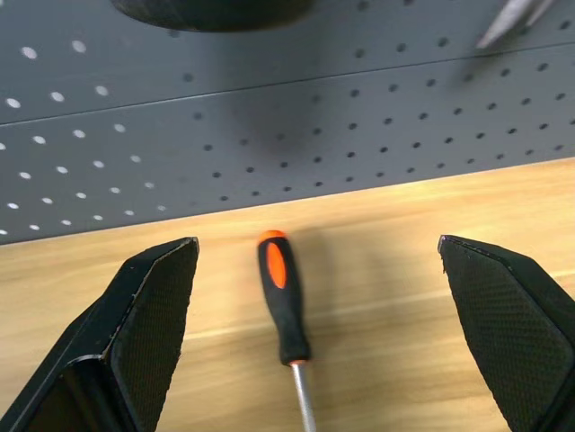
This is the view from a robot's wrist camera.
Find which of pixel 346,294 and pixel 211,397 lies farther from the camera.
pixel 346,294
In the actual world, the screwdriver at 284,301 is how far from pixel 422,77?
164 millimeters
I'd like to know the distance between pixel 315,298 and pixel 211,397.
85 millimeters
